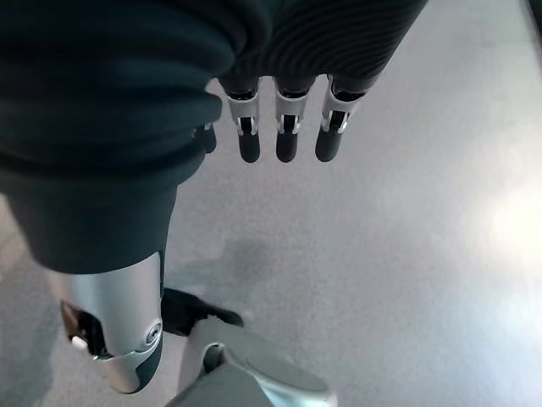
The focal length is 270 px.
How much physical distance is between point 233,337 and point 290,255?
28.3 cm

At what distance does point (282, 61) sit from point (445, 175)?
0.77 metres

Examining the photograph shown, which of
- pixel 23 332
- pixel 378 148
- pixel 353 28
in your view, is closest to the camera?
pixel 353 28

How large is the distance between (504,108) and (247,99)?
3.267 ft

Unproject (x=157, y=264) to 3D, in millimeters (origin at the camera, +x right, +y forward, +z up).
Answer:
(-38, 100, -18)

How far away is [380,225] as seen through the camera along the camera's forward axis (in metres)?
0.62

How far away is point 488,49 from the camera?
0.83 meters

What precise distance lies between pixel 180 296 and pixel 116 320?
0.44 m

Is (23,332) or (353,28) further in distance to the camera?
(23,332)

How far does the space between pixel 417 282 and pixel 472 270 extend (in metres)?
0.16

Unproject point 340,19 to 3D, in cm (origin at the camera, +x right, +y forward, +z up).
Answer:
(2.2, 7.1, 5.2)

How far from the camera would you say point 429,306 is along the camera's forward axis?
0.60m

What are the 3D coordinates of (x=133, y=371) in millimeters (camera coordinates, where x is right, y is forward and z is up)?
(-59, 127, -73)

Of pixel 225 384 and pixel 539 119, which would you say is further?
pixel 539 119

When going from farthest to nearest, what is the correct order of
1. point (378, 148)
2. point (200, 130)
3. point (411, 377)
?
1. point (378, 148)
2. point (411, 377)
3. point (200, 130)

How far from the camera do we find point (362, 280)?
0.59 metres

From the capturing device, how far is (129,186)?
70 mm

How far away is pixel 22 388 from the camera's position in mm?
443

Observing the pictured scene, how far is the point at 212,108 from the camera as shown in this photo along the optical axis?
3.01 inches

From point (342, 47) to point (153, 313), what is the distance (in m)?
0.12

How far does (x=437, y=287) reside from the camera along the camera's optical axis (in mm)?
615

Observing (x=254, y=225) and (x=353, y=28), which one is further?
(x=254, y=225)

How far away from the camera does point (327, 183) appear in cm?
62.8
